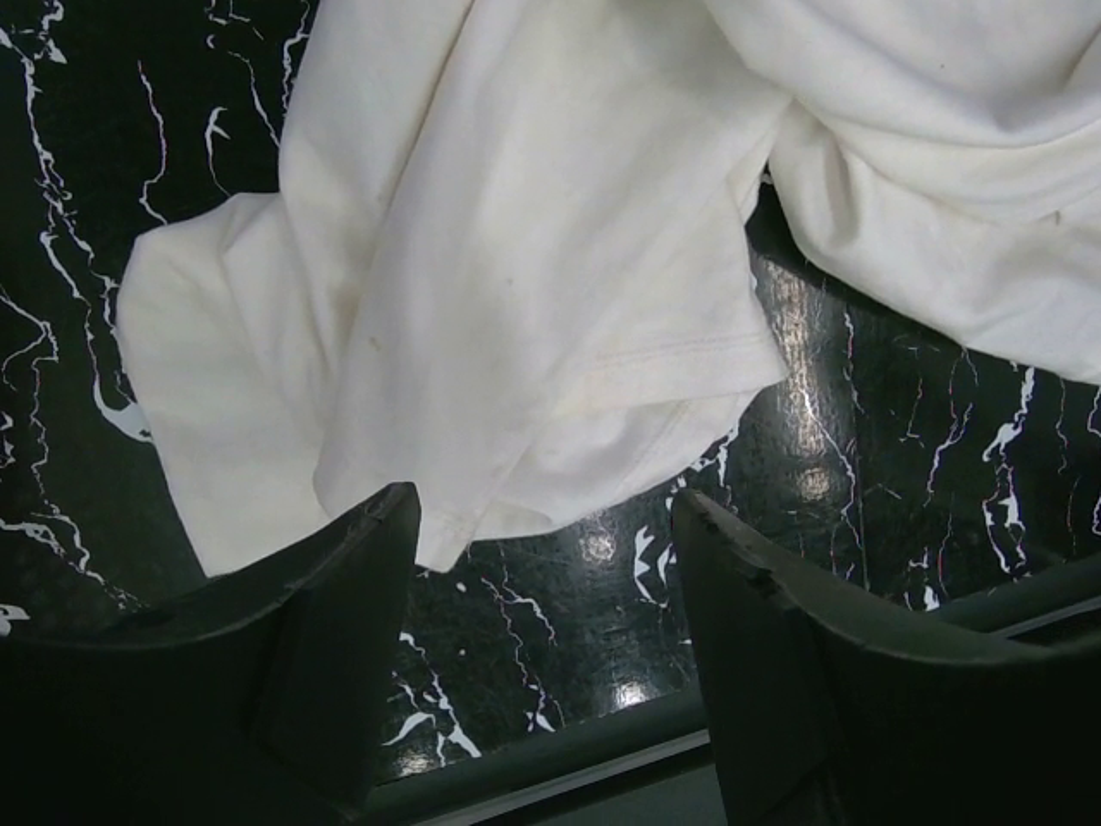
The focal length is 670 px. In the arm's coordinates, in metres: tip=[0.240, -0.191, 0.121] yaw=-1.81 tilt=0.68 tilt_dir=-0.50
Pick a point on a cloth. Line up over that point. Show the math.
Cloth: at (487, 302)
Spot straight below the gripper: (495, 422)
Offset right in the image: about -0.003 m
Offset up in the image: about 0.041 m
Image right, in the arm's axes = (cos(yaw), sin(yaw)) = (cos(-1.81), sin(-1.81)) = (-0.237, -0.972)
Image up, in the arm's axes = (-sin(yaw), cos(yaw)) = (0.972, -0.237)
Move = offset right * image right + offset up * image up = -0.003 * (-0.237, -0.972) + 0.041 * (0.972, -0.237) = (0.041, -0.007) m
New position = tip + move = (0.240, -0.191) + (0.041, -0.007) = (0.281, -0.198) m
Distance to move = sqrt(0.041^2 + (-0.007)^2) = 0.042 m
Lined up before moving (within 0.02 m)? 0.042 >= 0.02, so no
